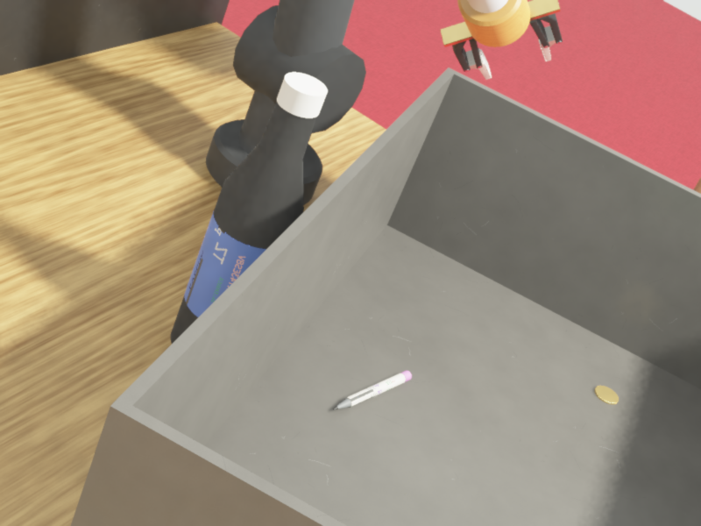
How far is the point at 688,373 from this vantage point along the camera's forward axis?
1.145m

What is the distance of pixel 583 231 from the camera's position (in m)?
1.123

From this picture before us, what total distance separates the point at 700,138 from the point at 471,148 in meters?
3.121

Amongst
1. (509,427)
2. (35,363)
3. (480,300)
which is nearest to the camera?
(35,363)

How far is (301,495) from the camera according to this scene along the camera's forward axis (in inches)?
33.34

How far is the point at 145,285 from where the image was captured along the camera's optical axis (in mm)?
983

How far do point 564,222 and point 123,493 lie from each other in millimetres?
608

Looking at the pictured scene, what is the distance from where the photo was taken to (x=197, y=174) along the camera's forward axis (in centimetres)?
114.8

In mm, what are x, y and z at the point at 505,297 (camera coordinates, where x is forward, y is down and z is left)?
(1157, 32, -144)

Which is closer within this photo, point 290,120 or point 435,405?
point 290,120

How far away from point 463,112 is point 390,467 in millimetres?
362

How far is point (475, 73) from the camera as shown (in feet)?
12.546

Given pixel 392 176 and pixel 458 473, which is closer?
pixel 458 473

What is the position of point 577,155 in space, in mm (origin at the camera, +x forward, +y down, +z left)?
(1096, -95, -200)

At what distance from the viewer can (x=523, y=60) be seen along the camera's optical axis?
4061 mm

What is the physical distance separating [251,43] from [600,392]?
0.432m

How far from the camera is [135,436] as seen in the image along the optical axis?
606 mm
